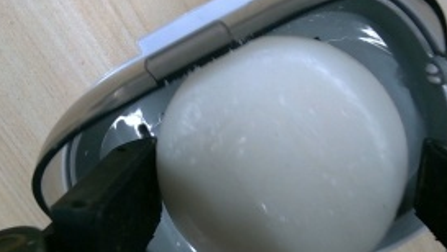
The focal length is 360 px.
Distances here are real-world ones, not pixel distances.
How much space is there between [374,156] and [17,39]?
149 mm

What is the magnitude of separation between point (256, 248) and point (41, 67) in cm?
12.5

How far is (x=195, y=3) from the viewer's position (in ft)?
0.485

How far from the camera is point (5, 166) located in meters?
0.167

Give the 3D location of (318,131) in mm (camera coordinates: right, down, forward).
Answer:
(20, 1, 73)

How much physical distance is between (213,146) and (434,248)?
0.139m

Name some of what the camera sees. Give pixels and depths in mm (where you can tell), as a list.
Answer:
- dish (403,46)
- smooth white egg-like ball (284,157): 74 mm

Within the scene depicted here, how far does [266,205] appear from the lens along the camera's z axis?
0.076m

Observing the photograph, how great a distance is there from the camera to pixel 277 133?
7.4cm

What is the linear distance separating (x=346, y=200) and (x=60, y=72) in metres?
0.132

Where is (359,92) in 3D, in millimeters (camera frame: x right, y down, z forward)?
(29, -7, 74)

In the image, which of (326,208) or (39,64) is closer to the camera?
(326,208)

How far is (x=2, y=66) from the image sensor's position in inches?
6.24

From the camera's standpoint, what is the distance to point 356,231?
7.6 centimetres

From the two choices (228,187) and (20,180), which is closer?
(228,187)

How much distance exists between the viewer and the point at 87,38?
0.154 metres

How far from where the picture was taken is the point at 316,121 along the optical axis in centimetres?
7.3
